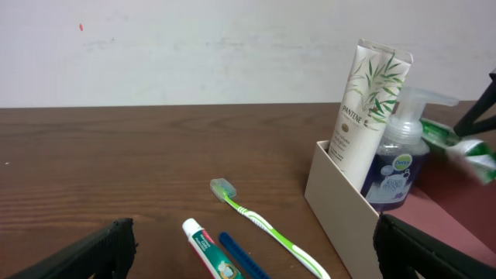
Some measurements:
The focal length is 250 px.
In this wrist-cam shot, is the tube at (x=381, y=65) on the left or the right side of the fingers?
right
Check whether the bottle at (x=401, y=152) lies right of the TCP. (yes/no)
yes
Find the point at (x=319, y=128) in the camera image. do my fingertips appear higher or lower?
lower
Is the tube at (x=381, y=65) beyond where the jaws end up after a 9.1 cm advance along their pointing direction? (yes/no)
yes
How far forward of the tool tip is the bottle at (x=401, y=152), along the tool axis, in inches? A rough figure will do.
7 in
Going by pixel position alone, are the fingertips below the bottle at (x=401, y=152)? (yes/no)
yes
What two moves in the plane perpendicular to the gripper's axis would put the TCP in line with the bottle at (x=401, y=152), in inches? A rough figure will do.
7 in to the right, then 3 in down
